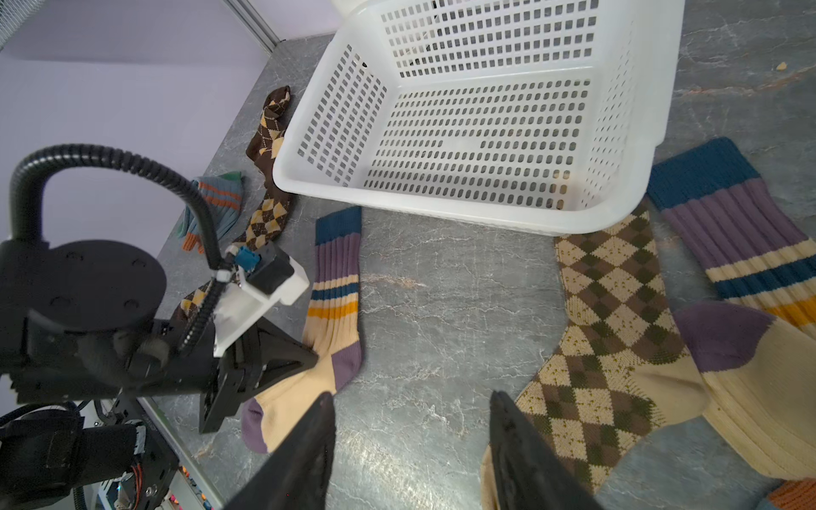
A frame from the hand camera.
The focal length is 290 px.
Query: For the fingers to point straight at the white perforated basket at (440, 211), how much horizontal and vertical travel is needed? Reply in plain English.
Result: Needs 2 centimetres to the right and 1 centimetre up to point at the white perforated basket at (440, 211).
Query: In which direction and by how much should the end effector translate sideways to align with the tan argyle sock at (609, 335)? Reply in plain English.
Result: Estimate: 16 centimetres to the right.
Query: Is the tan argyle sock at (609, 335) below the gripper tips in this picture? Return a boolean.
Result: False.
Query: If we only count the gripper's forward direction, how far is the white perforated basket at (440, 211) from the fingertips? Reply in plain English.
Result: 15 centimetres.
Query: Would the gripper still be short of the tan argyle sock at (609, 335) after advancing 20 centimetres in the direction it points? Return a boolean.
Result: false
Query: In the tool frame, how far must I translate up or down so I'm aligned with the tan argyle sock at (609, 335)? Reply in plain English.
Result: The up/down offset of the tan argyle sock at (609, 335) from the tool axis, in gripper coordinates, is 7 centimetres down.
